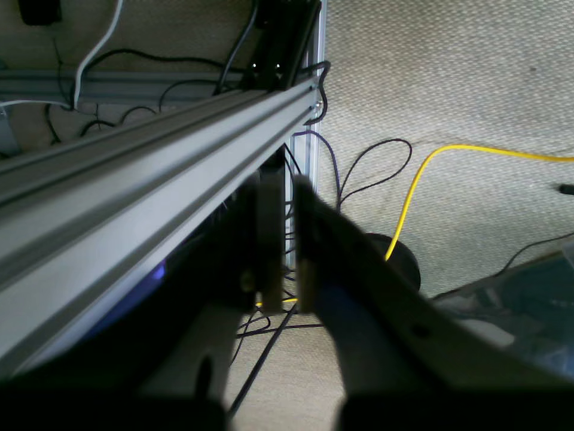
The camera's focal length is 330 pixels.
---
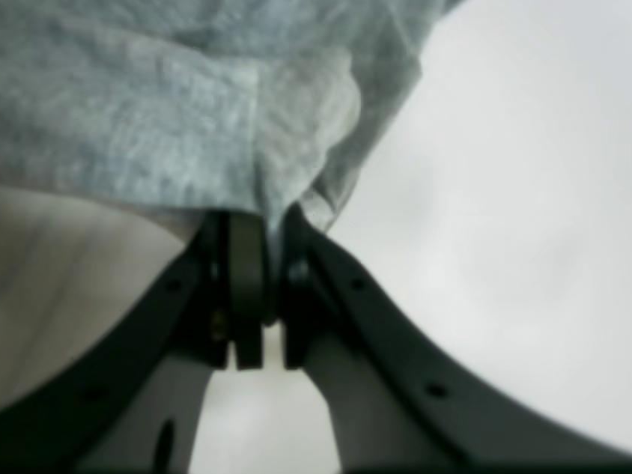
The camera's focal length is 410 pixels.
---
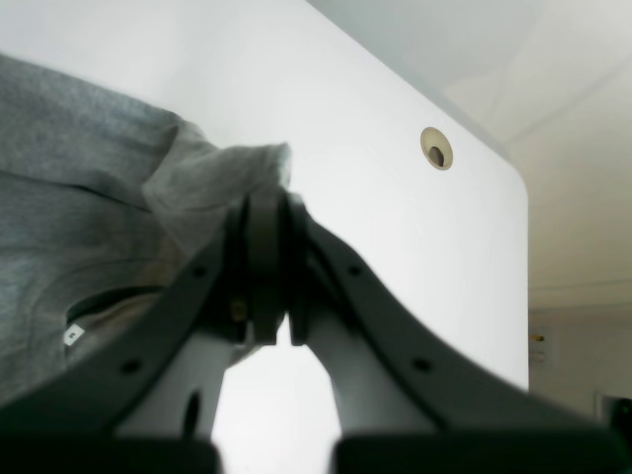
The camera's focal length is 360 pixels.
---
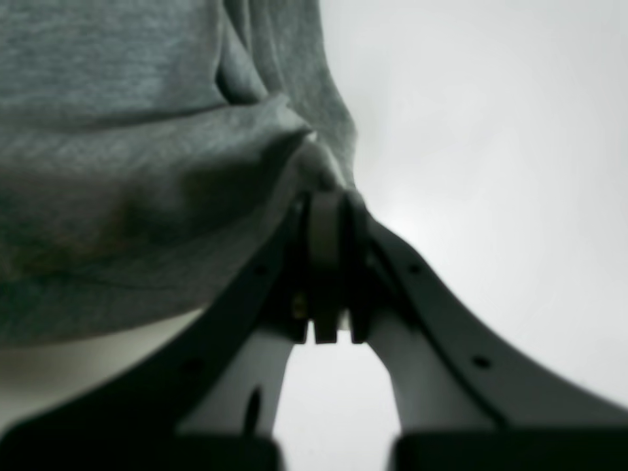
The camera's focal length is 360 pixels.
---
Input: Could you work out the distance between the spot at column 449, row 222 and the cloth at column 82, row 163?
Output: Estimated: 0.171 m.
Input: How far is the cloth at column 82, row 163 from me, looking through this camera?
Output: 0.117 m, roughly.
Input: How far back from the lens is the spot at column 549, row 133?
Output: Somewhere near 0.210 m.
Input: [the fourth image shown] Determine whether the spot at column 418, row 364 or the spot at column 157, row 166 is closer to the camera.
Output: The spot at column 418, row 364, it seems.
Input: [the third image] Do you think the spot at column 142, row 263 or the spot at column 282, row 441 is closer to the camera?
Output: Closer: the spot at column 142, row 263
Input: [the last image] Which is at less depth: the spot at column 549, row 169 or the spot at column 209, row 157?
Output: That would be the spot at column 209, row 157.
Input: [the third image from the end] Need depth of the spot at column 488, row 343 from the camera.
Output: I'd say 0.196 m.
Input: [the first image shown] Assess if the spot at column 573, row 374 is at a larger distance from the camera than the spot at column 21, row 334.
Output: yes
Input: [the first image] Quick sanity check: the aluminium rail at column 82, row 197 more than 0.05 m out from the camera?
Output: yes
